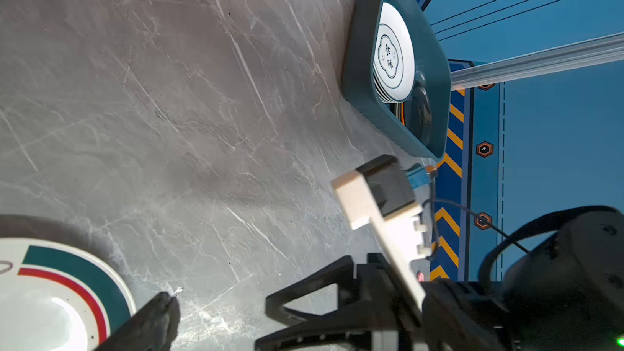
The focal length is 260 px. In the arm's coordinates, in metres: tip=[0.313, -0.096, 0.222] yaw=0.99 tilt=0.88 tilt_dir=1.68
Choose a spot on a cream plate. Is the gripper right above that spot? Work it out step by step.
Cream plate: pixel (33, 300)
Going straight down, the gripper lands at: (145, 224)
Gap right in the image ≈ -0.073 m
Gap up in the image ≈ -0.042 m
Image right, in the arm's axes = (cos(yaw), sin(yaw)) = (cos(0.99), sin(0.99)) = (0.549, 0.836)
Image up, in the arm's axes = (-sin(yaw), cos(yaw)) = (-0.836, 0.549)
Move = gap right × image right + gap up × image up = -0.073 × (0.549, 0.836) + (-0.042) × (-0.836, 0.549) = (-0.005, -0.084) m
Target = tip + move = (0.313, -0.096) + (-0.005, -0.084) = (0.308, -0.180) m
Distance to move = √((-0.005)² + (-0.084)²) = 0.084 m
Lined up (within 0.02 m)? 0.084 ≥ 0.02, so no
